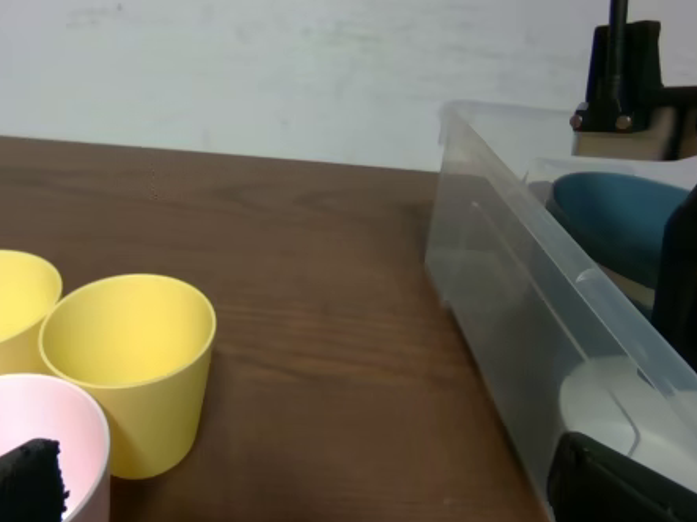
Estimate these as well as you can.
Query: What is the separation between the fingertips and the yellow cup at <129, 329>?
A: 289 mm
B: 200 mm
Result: B: 200 mm
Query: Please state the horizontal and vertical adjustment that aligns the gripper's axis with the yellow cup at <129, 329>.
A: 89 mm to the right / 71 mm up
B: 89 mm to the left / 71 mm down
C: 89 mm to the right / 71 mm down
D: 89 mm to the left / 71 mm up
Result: B: 89 mm to the left / 71 mm down
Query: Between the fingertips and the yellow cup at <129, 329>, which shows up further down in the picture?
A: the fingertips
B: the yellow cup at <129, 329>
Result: A: the fingertips
